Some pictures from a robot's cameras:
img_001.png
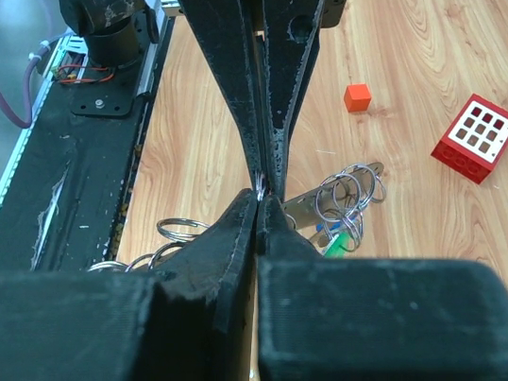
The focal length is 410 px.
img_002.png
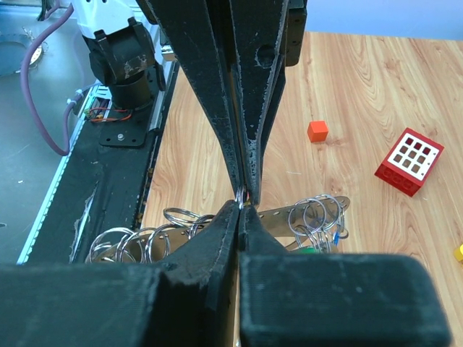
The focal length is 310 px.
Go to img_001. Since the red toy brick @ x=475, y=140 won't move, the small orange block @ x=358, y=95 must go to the right in the image to meet it.
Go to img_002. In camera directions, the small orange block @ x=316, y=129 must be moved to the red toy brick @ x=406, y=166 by 12.3 centimeters to the right, 6.0 centimeters down and 4.4 centimeters back.
